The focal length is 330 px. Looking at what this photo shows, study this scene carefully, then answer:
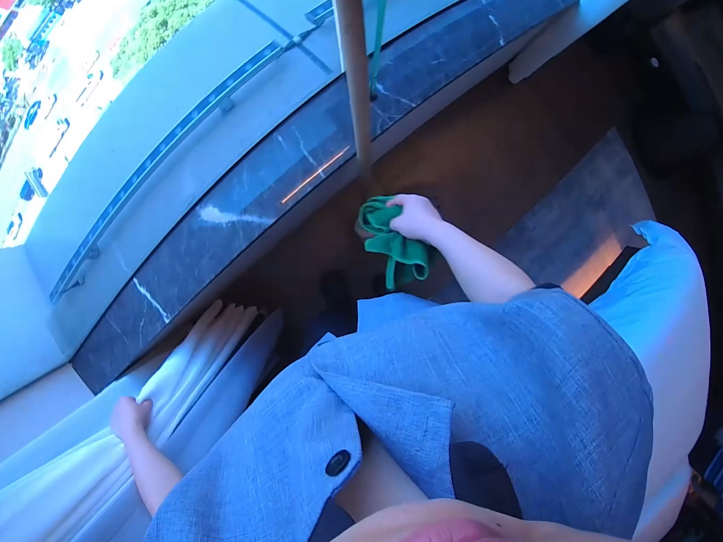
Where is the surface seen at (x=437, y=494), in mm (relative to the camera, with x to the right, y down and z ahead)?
(47, 120, 146)

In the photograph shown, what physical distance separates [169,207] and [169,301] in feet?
0.71

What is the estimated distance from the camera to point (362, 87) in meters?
0.39

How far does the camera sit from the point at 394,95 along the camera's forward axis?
1.929ft

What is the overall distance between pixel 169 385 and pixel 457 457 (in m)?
0.65

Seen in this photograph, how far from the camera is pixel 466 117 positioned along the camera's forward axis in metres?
1.26

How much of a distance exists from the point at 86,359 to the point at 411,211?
0.95 m

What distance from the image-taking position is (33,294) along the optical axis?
2.231 ft

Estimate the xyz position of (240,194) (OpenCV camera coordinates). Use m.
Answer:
(-0.238, -0.155, 0.611)

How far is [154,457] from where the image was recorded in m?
0.36

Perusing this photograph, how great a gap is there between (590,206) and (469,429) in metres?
1.41

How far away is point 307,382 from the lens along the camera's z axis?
10.23 inches

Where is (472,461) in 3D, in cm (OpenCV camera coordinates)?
(6.1, 9.6, 14.3)

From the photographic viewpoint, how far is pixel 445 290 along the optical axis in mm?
501

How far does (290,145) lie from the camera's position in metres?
0.60

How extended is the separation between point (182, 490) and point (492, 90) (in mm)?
1556

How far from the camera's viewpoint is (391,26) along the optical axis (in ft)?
1.83
